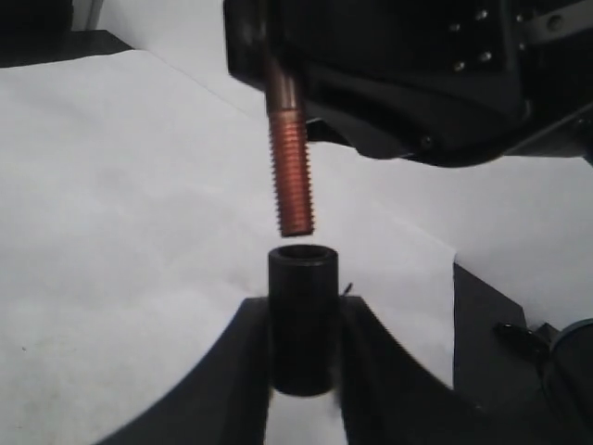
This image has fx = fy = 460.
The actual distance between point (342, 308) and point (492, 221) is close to 57.6 cm.
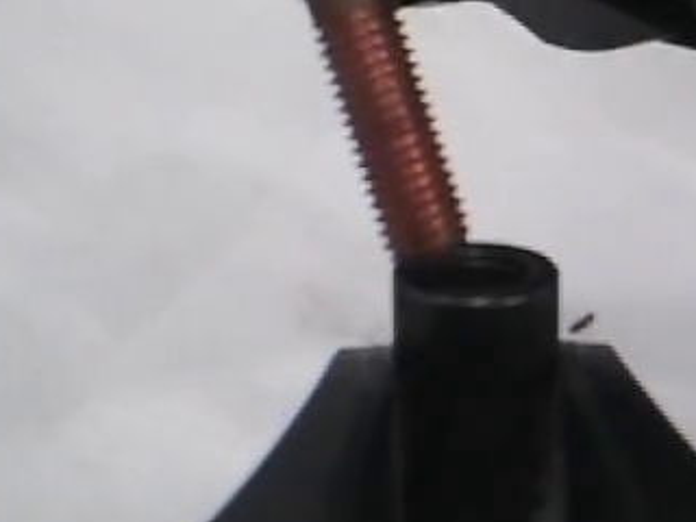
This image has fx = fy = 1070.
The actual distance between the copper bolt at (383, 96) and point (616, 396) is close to 3.9 cm.
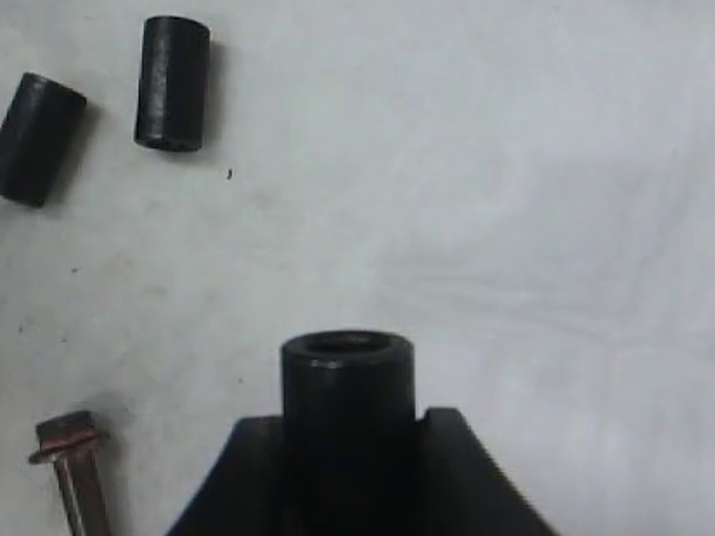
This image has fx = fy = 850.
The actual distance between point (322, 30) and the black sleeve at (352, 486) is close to 15.9 cm.
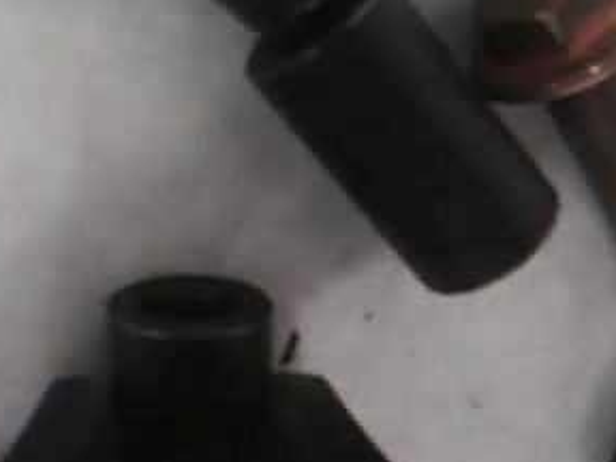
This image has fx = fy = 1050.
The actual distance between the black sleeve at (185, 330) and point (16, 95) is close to 3.4 cm.
